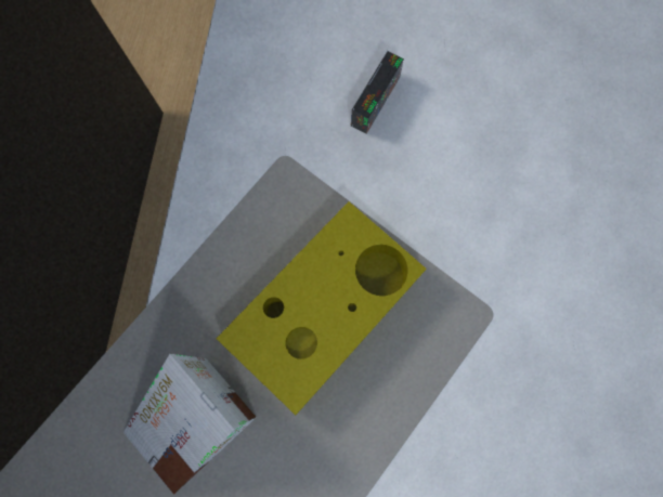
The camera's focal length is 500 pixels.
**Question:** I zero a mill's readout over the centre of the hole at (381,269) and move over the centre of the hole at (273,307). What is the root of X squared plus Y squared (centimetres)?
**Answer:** 10.8

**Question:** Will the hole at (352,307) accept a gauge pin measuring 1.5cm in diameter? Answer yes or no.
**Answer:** No

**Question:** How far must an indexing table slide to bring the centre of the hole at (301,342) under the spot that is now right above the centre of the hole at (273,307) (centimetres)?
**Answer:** 4.2

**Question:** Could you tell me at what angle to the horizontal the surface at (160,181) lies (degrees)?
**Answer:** 0

